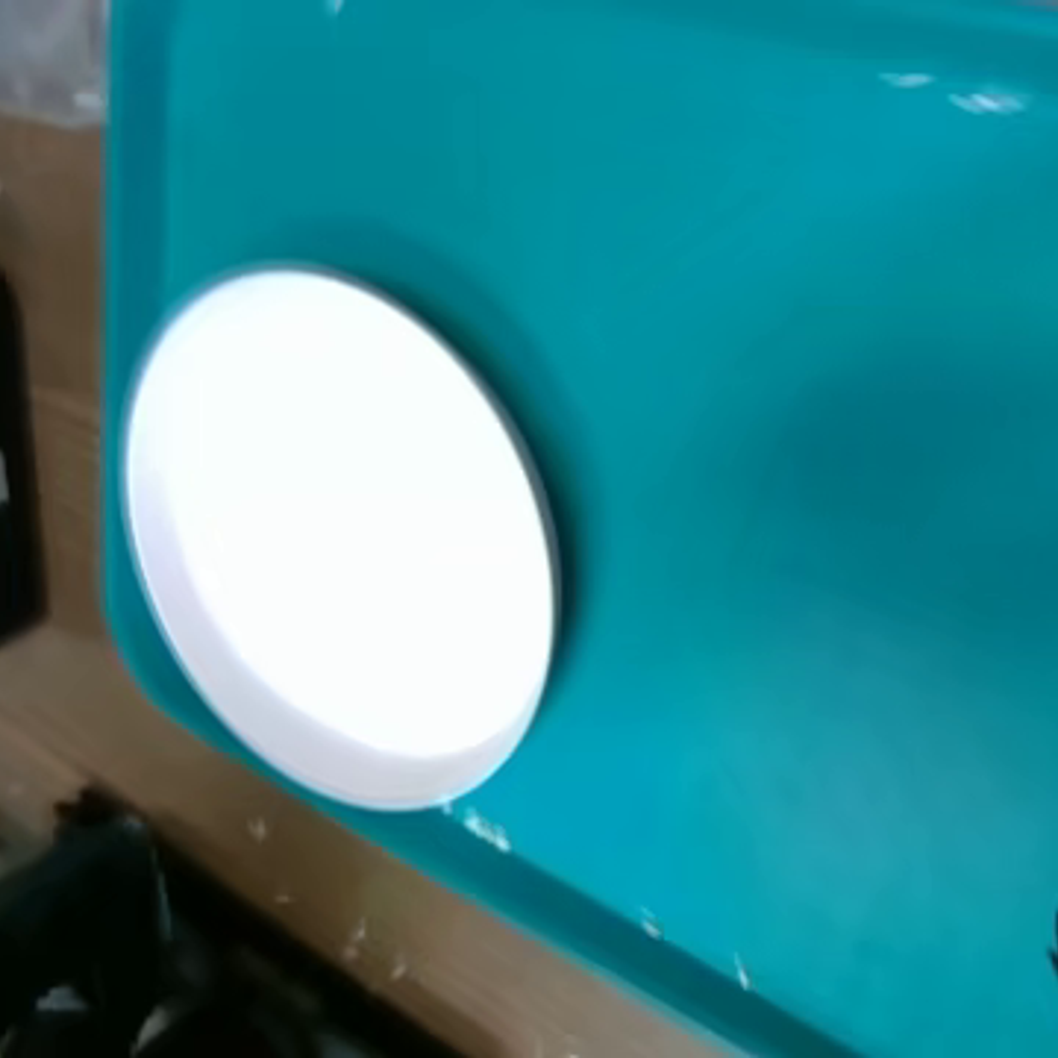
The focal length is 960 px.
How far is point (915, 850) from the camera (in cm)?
27.3
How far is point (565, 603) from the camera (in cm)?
30.5
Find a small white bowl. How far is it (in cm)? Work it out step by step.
Pixel: (339, 530)
Opposite edges: (209, 290), (473, 785)
Size in pixels = √((473 - 209)² + (785 - 290)²) = 561 px
True size ≈ 18.6 cm
Depth = focal length × true size / size in pixels = 960 × 18.6 / 561 = 31.8 cm
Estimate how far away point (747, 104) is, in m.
0.240
